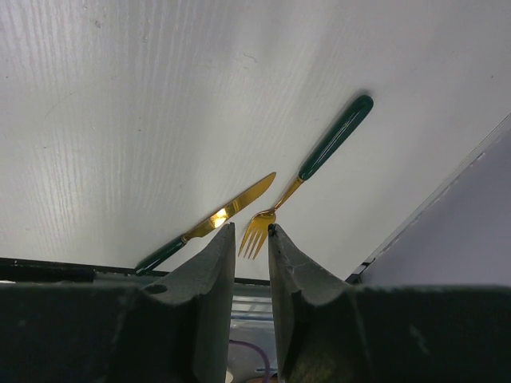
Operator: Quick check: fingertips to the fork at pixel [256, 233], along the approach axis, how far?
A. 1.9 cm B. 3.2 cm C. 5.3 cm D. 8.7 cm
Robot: D
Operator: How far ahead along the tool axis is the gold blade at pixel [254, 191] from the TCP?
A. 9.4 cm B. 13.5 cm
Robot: A
